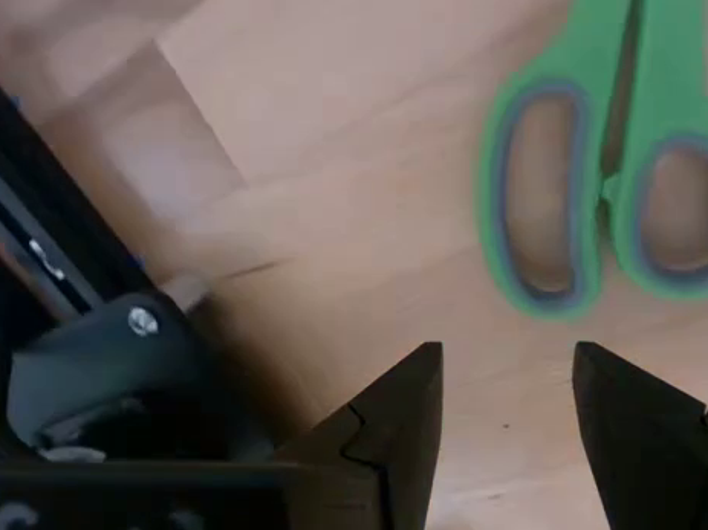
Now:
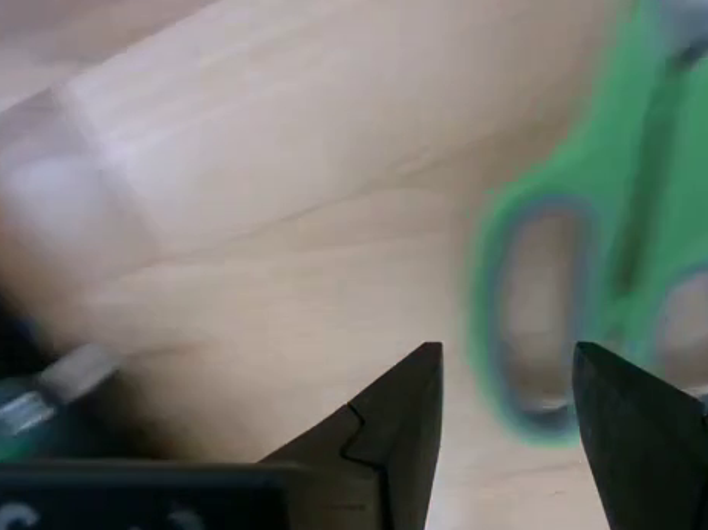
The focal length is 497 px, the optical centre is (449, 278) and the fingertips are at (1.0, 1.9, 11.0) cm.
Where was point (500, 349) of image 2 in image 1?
[508, 235]
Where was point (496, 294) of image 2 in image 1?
[504, 185]
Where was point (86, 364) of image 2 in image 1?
[183, 290]
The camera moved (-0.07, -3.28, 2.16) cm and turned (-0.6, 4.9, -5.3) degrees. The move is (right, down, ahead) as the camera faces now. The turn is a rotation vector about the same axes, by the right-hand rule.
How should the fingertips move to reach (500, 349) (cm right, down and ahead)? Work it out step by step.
Same point in image 1: (508, 235)
Lens distortion: small
With the camera's turn undone = (508, 235) rotated by (0.6, -4.9, 5.3) degrees = (469, 234)
Disparity in y = 234 - 349 = -115 px
Pixels from centre = 234 - 278 = -44 px
Depth = (focal length * move down - pixels from centre * move ahead) / disparity = (497 * (-3.28) - (-44) * 2.16) / (-115) = (-1630.16 - (-95.04)) / (-115) = -1535.12 / (-115) = 13.3 cm
Right of the camera = (x - centre x) * depth / focal length = (500 - 449) * 13.3 / 497 = 1.4 cm
Down from the camera = (y - centre y) * depth / focal length = (349 - 278) * 13.3 / 497 = 1.9 cm
Offset = (right, down, depth) - fingertips = (1.4, 1.9, 13.3) - (1.0, 1.9, 11.0) = (0.4, 0.0, 2.3) cm
Would closing now pinch that exact spot? no
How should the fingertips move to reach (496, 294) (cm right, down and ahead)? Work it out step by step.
Same point in image 1: (504, 185)
Lens distortion: small
With the camera's turn undone = (504, 185) rotated by (0.6, -4.9, 5.3) degrees = (470, 184)
Disparity in y = 184 - 294 = -110 px
Pixels from centre = 184 - 278 = -94 px
Depth = (focal length * move down - pixels from centre * move ahead) / disparity = (497 * (-3.28) - (-94) * 2.16) / (-110) = (-1630.16 - (-203.04)) / (-110) = -1427.12 / (-110) = 13.0 cm
Right of the camera = (x - centre x) * depth / focal length = (496 - 449) * 13.0 / 497 = 1.2 cm
Down from the camera = (y - centre y) * depth / focal length = (294 - 278) * 13.0 / 497 = 0.4 cm
Offset = (right, down, depth) - fingertips = (1.2, 0.4, 13.0) - (1.0, 1.9, 11.0) = (0.2, -1.5, 2.0) cm
Would closing now pinch that exact spot? no
